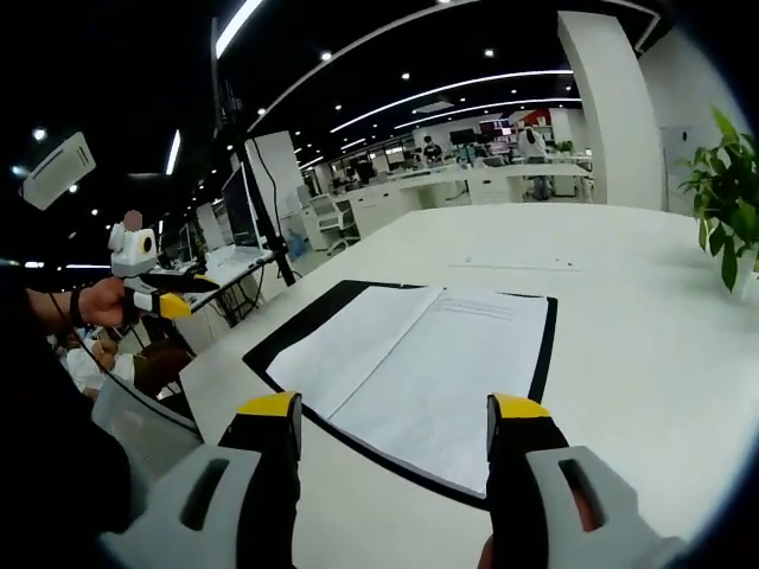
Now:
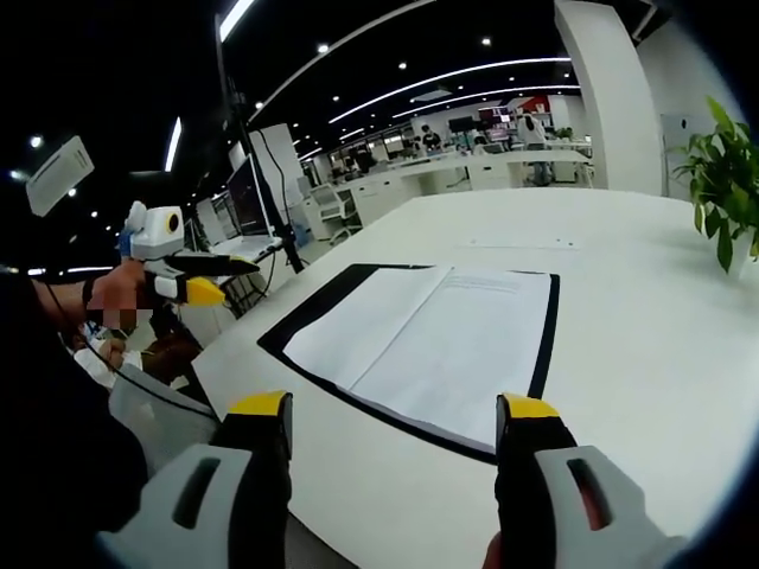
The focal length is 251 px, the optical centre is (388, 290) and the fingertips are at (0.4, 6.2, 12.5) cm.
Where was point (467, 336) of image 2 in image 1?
[456, 364]
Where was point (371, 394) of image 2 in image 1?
[351, 426]
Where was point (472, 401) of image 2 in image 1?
[459, 439]
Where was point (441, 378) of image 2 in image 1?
[426, 411]
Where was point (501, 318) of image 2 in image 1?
[492, 345]
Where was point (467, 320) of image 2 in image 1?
[457, 347]
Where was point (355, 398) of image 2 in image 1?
[336, 429]
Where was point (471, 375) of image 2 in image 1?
[458, 407]
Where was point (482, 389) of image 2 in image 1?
[470, 424]
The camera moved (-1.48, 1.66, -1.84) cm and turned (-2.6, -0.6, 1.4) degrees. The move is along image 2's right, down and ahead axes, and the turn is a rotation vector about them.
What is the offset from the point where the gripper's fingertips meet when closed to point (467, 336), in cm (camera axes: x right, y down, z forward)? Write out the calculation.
Same point in image 1: (456, 364)
Lens distortion: too large to triangulate
Depth by eye ≈ 30.1 cm
Right of the camera ≈ 9.9 cm
Down from the camera ≈ 5.7 cm
Offset = (right, down, depth) - fingertips = (9.9, 5.7, 30.1) - (0.4, 6.2, 12.5) = (9.5, -0.5, 17.6) cm
Between the fingers? no
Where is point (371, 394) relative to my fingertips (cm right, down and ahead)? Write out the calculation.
Same point in image 1: (351, 426)
Lens distortion: too large to triangulate
Depth by eye ≈ 26.4 cm
Right of the camera ≈ -1.9 cm
Down from the camera ≈ 11.6 cm
Offset = (right, down, depth) - fingertips = (-1.9, 11.6, 26.4) - (0.4, 6.2, 12.5) = (-2.3, 5.4, 13.9) cm
Between the fingers? no
